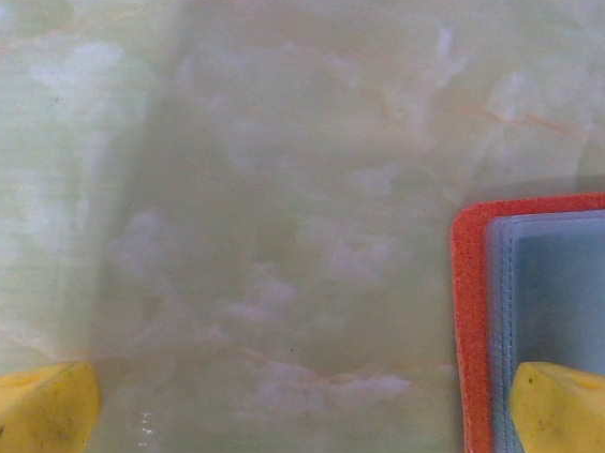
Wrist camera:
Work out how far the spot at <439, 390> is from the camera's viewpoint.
101 millimetres
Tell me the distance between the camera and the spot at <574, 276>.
98 millimetres
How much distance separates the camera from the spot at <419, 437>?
102 millimetres
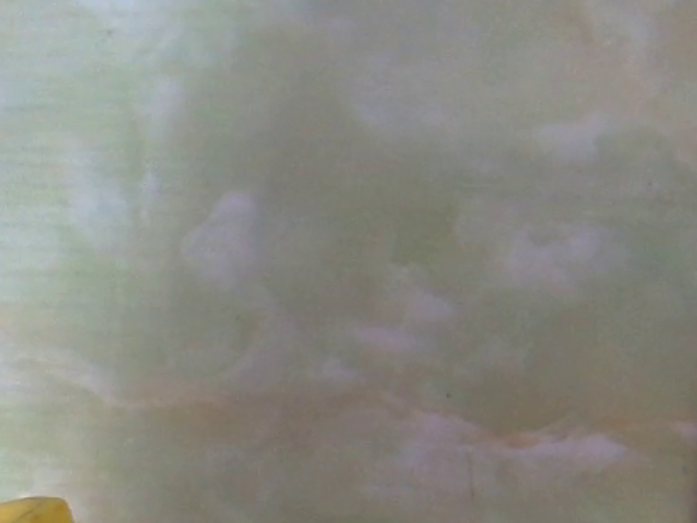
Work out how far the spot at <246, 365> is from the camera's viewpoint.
106 millimetres
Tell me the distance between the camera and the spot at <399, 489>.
105 millimetres
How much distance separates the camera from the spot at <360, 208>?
104 millimetres
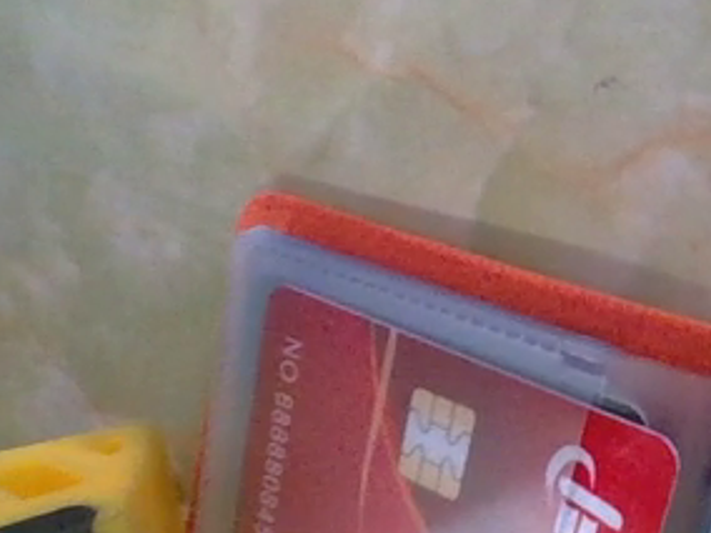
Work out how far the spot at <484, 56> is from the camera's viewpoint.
112 millimetres
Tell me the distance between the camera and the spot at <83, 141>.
156 millimetres
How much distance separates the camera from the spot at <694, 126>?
97 millimetres
